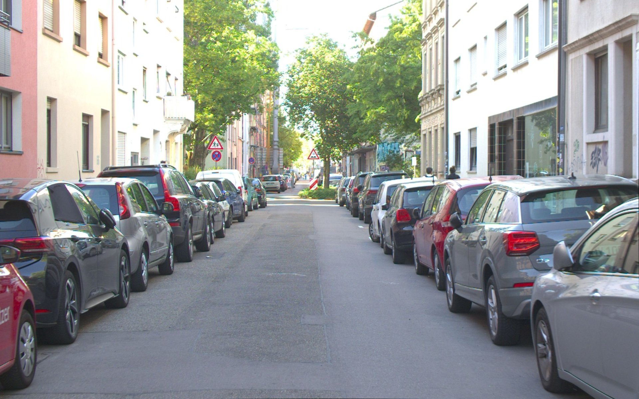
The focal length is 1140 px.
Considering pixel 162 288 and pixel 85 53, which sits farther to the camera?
pixel 85 53

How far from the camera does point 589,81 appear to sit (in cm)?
2287

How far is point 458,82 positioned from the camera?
145 ft

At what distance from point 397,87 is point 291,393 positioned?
53.8 metres

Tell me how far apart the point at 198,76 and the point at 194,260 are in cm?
4293

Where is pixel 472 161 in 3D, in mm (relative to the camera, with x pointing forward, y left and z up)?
(40423, -5506, 1183)

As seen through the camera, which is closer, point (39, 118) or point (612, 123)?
point (612, 123)

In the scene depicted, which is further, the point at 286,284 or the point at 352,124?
the point at 352,124

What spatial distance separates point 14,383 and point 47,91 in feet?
64.9

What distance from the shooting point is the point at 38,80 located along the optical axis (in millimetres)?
26184

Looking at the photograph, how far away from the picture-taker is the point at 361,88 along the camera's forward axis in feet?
228

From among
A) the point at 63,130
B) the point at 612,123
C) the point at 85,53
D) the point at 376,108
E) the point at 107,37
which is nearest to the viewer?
the point at 612,123

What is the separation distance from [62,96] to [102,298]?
1861 cm

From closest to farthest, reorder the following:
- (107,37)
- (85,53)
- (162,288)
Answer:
(162,288) → (85,53) → (107,37)

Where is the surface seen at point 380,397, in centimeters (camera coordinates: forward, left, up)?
(790, -44, -139)

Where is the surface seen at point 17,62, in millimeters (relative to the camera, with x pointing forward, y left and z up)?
(22602, 5948, 2632)

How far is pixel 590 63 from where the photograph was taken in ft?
74.9

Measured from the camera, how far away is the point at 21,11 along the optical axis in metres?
25.6

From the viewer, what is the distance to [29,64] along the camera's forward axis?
25.4m

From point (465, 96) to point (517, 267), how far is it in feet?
109

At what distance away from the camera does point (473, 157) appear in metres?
40.1

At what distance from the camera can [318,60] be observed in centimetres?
7462

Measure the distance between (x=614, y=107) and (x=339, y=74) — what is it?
5302 centimetres
